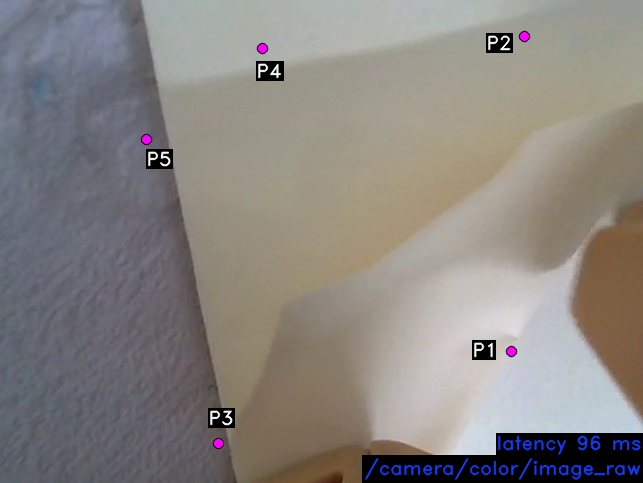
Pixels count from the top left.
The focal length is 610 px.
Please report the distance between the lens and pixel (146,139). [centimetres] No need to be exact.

6 centimetres.

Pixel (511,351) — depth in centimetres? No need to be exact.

That's 10 centimetres.

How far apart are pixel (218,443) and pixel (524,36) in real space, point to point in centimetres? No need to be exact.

Straight line: 7 centimetres.

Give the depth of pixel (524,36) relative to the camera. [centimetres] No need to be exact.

8 centimetres, roughly.

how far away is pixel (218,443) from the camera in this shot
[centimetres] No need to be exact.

Approximately 8 centimetres.

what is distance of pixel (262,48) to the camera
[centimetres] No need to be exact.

7 centimetres.

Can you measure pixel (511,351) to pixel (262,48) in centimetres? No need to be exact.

Around 7 centimetres, point to point.

